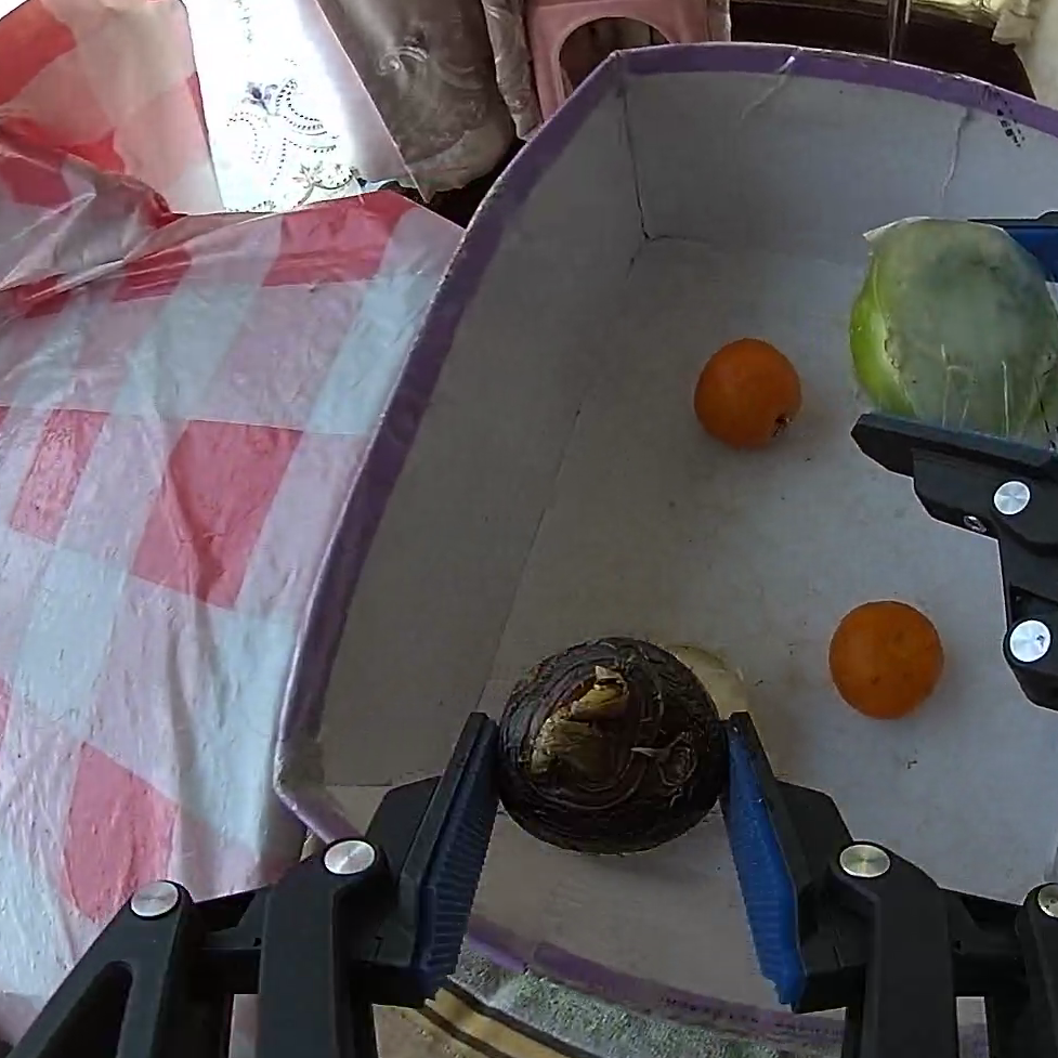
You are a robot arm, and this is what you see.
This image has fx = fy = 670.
Q: How wide does the dark brown round fruit at (610, 738) measure?
A: 0.040 meters
Q: If I drew a straight line from the red-and-white checked plastic cloth at (63, 425) to the dark brown round fruit at (610, 738), how long would it be?
A: 0.270 meters
Q: How far off is the green fruit at (959, 337) from whoever took this picture?
A: 0.127 meters
Q: Which object has the greater depth, the dark brown round fruit at (610, 738) or the red-and-white checked plastic cloth at (63, 425)?
A: the red-and-white checked plastic cloth
